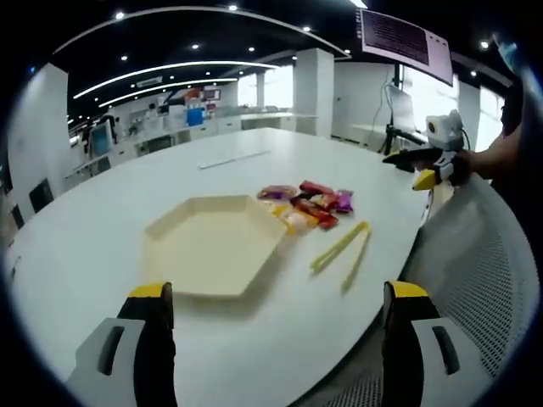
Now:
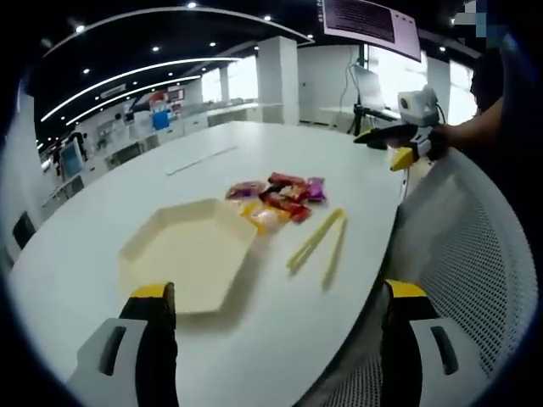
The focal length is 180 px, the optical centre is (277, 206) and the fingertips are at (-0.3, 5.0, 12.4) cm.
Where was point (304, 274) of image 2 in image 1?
[325, 276]
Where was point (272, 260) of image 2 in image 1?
[297, 260]
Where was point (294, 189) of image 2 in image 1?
[324, 198]
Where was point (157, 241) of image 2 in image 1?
[185, 226]
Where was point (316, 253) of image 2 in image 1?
[339, 259]
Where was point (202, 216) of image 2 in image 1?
[233, 209]
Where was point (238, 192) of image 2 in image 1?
[270, 193]
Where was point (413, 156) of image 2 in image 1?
[435, 179]
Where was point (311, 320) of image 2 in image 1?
[327, 319]
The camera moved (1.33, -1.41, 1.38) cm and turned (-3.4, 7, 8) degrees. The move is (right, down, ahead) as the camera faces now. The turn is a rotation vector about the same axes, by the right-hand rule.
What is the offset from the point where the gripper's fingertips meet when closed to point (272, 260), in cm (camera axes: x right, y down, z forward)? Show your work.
Match in image 1: (297, 260)
Lens distortion: small
Without the rotation = (297, 260) rotated by (3.4, -7, -8) degrees = (281, 246)
Disparity in y = 246 − 260 = -14 px
Pixels from centre = 246 − 206 = 40 px
Depth = (focal length × move down − pixels from centre × move ahead) / disparity = (180 × (-1.41) − 40 × 1.38) / (-14) = (-253.8 − 55.2) / (-14) = -309 / (-14) = 22.1 cm
Right of the camera ≈ -0.6 cm
Down from the camera ≈ 6.8 cm
Offset = (right, down, depth) − fingertips = (-0.6, 6.8, 22.1) − (-0.3, 5.0, 12.4) = (-0.3, 1.8, 9.7) cm
Between the fingers? no
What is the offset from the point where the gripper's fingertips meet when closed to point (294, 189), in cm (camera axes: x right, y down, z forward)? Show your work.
Match in image 1: (324, 198)
Lens distortion: small
Without the rotation = (324, 198) rotated by (3.4, -7, -8) degrees = (299, 183)
Disparity in y = 183 − 189 = -6 px, too small to triangulate
Estimated depth ≈ 32.9 cm
Right of the camera = (x − centre x) × depth / focal length = (294 − 277) × 32.9 / 180 = 3.1 cm
Down from the camera = (y − centre y) × depth / focal length = (189 − 206) × 32.9 / 180 = -3.1 cm
Offset = (right, down, depth) − fingertips = (3.1, -3.1, 32.9) − (-0.3, 5.0, 12.4) = (3.4, -8.1, 20.5) cm
Between the fingers? no
